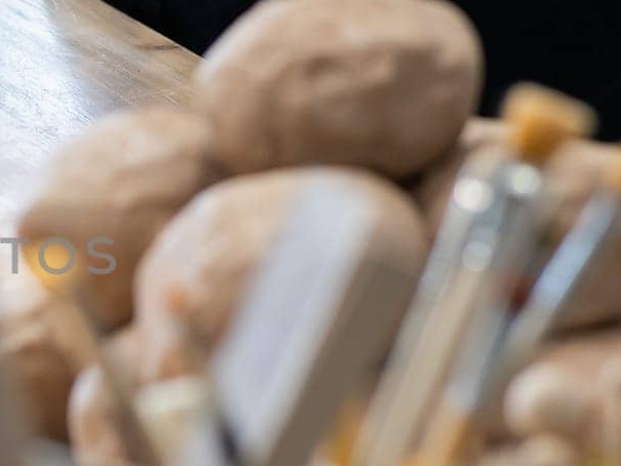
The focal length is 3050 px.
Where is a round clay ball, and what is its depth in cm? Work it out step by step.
Position in the image: (236, 250)
Opposite edges: (134, 320), (390, 185)
Apparent size = sqrt((390 - 134)^2 + (320 - 185)^2) = 289 px
Real size ≈ 12.4 cm
Distance = focal length * real size / apparent size = 3050 * 12.4 / 289 = 130.9 cm
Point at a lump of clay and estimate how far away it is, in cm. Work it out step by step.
Position in the image: (341, 80)
Opposite edges: (196, 93), (479, 67)
Apparent size = sqrt((479 - 196)^2 + (93 - 67)^2) = 284 px
Real size ≈ 12.6 cm
Distance = focal length * real size / apparent size = 3050 * 12.6 / 284 = 135.3 cm
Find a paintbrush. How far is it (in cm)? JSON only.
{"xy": [463, 285], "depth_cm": 109.9}
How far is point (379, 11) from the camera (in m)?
1.370
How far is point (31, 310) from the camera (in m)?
1.438
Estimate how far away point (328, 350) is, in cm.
103.0
